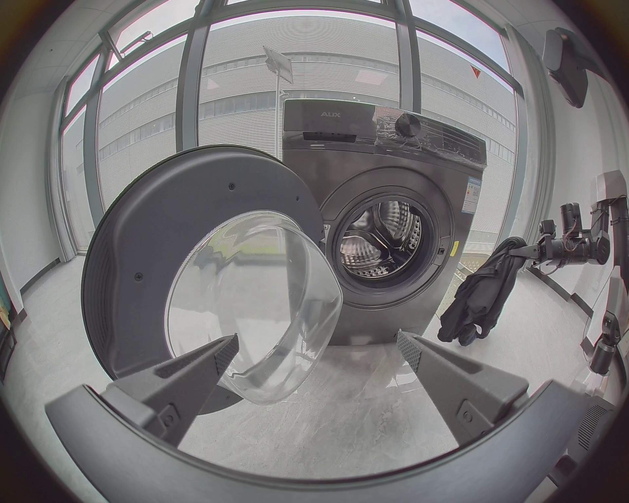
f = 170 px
Input: distance camera the open door @ x=197, y=269
(Unit: cm) Answer in JSON.
Output: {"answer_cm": 16.0}
Input: How far away does point x=290, y=105 sit from the point where this was shot, in cm? Answer in JSON.
Output: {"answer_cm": 31.1}
Input: Guess how far point x=389, y=370 is from the lens. (Unit: cm) Answer in JSON.
Output: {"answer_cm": 56.3}
Input: How far apart are the open door @ x=197, y=269 and point x=376, y=346 in real space, point to point, in cm? Answer in JSON.
Output: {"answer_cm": 76.7}
Input: Point x=299, y=370 — depth, in cm? Answer in JSON.
Output: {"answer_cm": 27.1}
